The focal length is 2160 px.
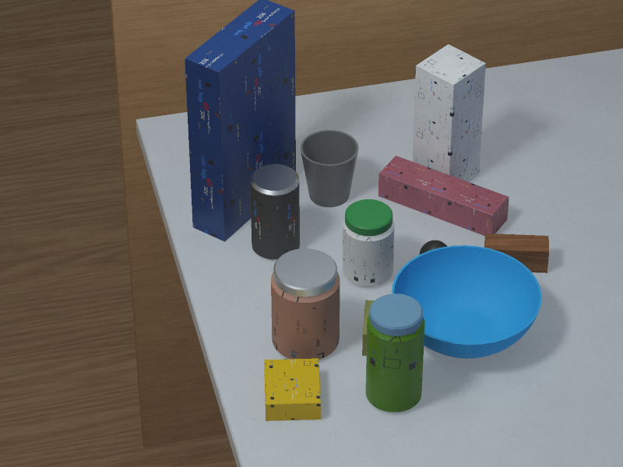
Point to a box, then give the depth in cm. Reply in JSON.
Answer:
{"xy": [449, 113], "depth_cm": 296.0}

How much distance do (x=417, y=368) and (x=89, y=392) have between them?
1313 mm

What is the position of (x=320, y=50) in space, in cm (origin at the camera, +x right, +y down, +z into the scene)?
(1.4, -28.1, 332.1)

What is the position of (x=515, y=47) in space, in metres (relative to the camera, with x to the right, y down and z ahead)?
(0.321, -0.293, 3.409)

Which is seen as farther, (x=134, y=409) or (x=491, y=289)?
(x=134, y=409)

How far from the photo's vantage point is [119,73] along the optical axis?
3258mm

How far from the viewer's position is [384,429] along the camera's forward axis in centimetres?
269.9

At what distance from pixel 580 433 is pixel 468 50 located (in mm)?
884

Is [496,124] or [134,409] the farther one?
[134,409]

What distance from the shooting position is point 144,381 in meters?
3.672

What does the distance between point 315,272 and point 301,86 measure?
68.2cm

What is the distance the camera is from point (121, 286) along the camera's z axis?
13.449ft

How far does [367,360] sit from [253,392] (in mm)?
162

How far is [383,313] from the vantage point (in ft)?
8.681

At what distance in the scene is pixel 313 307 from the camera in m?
2.727

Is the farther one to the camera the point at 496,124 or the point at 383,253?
the point at 496,124

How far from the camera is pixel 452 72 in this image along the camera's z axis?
2.946m

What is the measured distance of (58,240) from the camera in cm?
420.2
